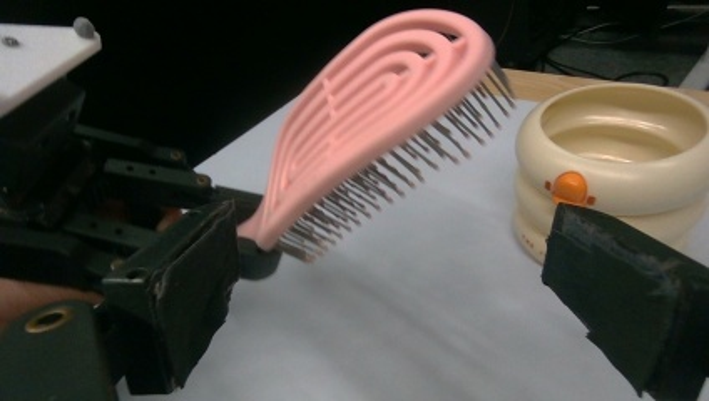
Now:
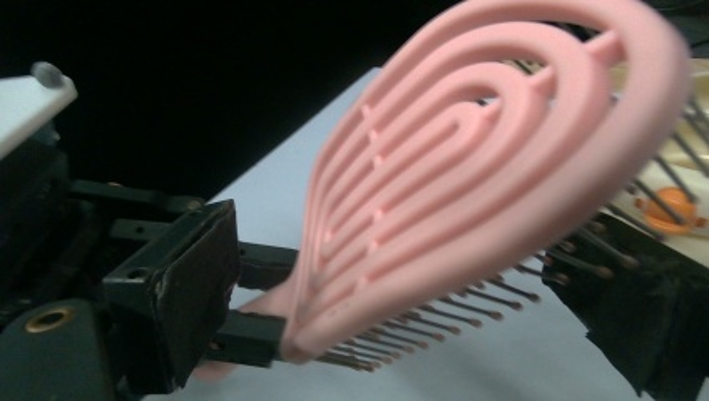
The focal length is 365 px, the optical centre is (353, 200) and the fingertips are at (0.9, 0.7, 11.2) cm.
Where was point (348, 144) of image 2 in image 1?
[312, 105]
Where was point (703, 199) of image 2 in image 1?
[593, 181]
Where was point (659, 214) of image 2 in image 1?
[563, 194]
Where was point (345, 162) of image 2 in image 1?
[309, 117]
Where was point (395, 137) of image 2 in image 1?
[345, 97]
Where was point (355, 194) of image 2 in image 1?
[315, 136]
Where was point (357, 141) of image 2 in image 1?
[318, 102]
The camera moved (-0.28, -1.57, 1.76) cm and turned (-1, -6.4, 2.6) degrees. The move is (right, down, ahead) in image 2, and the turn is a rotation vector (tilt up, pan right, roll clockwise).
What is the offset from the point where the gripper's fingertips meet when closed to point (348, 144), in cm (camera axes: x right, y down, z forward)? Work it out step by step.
Match in image 1: (312, 105)
Lens distortion: small
With the camera's turn undone = (312, 105) rotated by (1, 6.4, -2.6) degrees = (348, 100)
Parallax in y = 100 - 144 = -44 px
Pixels from centre = 100 - 200 = -100 px
Depth = (focal length * move down - pixels from centre * move ahead) / parallax = (365 * (-1.57) - (-100) * 1.76) / (-44) = (-573.05 - (-176)) / (-44) = -397.05 / (-44) = 9.0 cm
Right of the camera = (x - centre x) * depth / focal length = (348 - 353) * 9.0 / 365 = -0.1 cm
Down from the camera = (y - centre y) * depth / focal length = (144 - 200) * 9.0 / 365 = -1.4 cm
Offset = (right, down, depth) - fingertips = (-0.1, -1.4, 9.0) - (0.9, 0.7, 11.2) = (-1.0, -2.1, -2.2) cm
Would closing now pinch that exact spot? no
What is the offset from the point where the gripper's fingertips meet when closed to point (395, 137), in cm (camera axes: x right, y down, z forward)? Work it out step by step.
Match in image 1: (345, 97)
Lens distortion: small
With the camera's turn undone = (345, 97) rotated by (1, 6.4, -2.6) degrees = (381, 89)
Parallax in y = 89 - 137 = -48 px
Pixels from centre = 89 - 200 = -111 px
Depth = (focal length * move down - pixels from centre * move ahead) / parallax = (365 * (-1.57) - (-111) * 1.76) / (-48) = (-573.05 - (-195.36)) / (-48) = -377.69 / (-48) = 7.9 cm
Right of the camera = (x - centre x) * depth / focal length = (395 - 353) * 7.9 / 365 = 0.9 cm
Down from the camera = (y - centre y) * depth / focal length = (137 - 200) * 7.9 / 365 = -1.4 cm
Offset = (right, down, depth) - fingertips = (0.9, -1.4, 7.9) - (0.9, 0.7, 11.2) = (0.0, -2.1, -3.3) cm
Would closing now pinch that exact spot? no
